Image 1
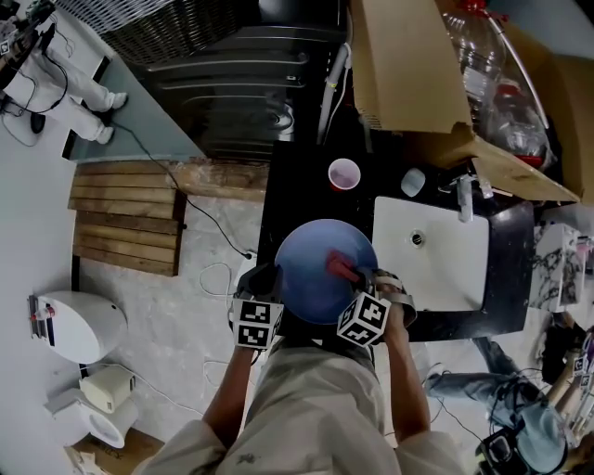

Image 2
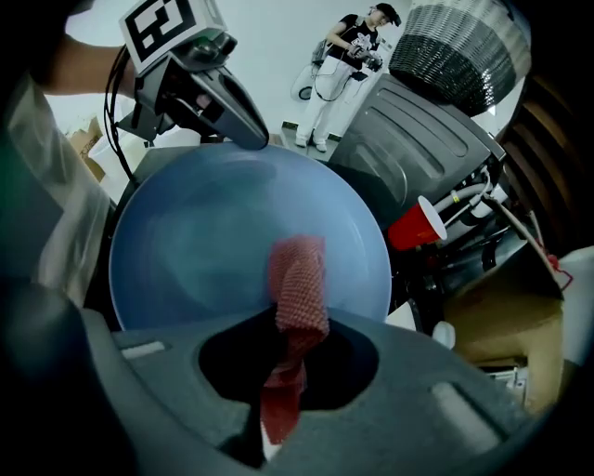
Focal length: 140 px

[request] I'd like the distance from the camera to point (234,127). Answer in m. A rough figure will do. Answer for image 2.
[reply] around 0.11 m
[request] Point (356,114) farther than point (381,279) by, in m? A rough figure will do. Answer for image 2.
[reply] around 0.35 m
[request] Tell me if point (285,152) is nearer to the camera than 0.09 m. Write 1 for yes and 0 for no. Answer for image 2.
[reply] 0
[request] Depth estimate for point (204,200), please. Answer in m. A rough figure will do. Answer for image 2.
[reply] around 0.13 m
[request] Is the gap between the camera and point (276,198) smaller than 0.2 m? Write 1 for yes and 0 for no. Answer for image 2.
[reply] 1
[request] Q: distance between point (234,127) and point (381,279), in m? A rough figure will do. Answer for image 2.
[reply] around 0.21 m
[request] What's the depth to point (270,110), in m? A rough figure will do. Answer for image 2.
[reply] around 1.28 m
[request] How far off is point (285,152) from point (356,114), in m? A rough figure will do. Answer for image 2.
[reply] around 0.61 m
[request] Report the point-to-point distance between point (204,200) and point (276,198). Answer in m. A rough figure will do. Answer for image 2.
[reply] around 0.08 m
